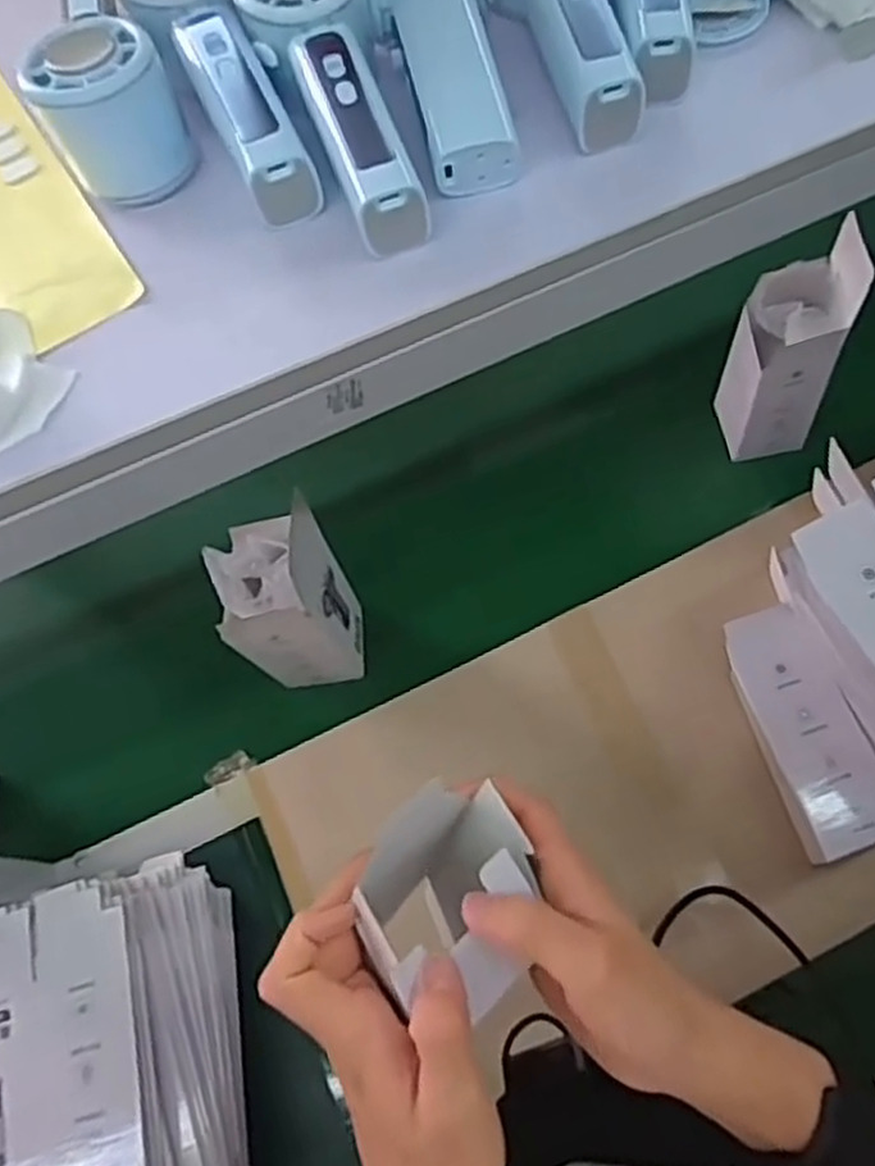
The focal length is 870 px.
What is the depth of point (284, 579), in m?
0.669
